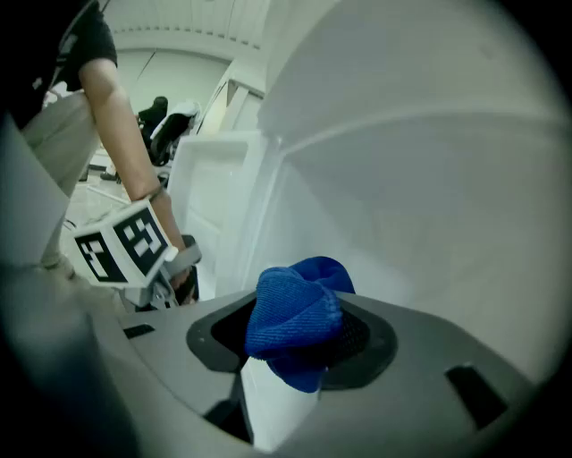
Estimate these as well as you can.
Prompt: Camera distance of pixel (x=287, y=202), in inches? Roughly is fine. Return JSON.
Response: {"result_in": 7}

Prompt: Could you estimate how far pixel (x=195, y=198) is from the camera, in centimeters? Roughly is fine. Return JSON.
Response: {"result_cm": 28}

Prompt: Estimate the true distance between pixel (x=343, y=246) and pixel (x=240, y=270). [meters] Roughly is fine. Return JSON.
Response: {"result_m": 0.16}

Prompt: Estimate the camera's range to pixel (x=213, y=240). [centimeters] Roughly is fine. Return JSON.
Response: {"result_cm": 26}

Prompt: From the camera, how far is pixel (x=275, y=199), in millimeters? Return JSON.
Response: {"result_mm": 166}

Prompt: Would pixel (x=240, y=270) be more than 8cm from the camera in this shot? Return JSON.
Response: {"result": true}

